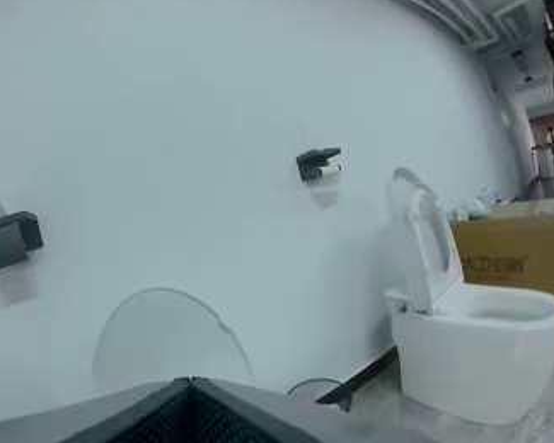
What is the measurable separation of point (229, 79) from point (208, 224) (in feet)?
1.916

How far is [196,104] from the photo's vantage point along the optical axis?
86.6cm

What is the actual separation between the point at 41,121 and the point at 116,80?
0.947 feet

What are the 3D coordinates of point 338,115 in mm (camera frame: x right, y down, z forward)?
(308, -509, 1262)

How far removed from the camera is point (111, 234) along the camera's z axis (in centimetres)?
65.6

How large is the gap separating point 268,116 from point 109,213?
2.340 feet

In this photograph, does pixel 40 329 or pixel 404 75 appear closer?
pixel 40 329

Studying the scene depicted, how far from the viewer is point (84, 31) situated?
65.9cm

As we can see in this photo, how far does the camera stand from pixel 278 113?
3.484 ft

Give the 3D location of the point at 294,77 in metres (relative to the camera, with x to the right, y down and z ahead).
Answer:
(0.103, -0.647, 1.141)

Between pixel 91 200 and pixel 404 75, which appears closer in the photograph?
pixel 91 200

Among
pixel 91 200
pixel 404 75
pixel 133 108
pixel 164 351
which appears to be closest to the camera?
pixel 164 351

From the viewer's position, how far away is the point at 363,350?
1.221 metres

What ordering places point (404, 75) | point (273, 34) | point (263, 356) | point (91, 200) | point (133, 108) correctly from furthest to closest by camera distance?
point (404, 75) > point (273, 34) > point (263, 356) > point (133, 108) > point (91, 200)

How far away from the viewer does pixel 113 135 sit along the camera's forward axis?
691 mm

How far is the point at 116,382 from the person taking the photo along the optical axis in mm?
388

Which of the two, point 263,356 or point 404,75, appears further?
point 404,75

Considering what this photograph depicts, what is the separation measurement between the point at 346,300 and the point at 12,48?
167.7 cm

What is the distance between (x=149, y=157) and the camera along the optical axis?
2.460 ft

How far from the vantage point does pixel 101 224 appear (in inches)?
25.27

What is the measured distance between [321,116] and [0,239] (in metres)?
1.293

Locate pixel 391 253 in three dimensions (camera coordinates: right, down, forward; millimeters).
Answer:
(604, 152, 1374)

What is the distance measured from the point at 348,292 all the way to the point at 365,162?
0.633m
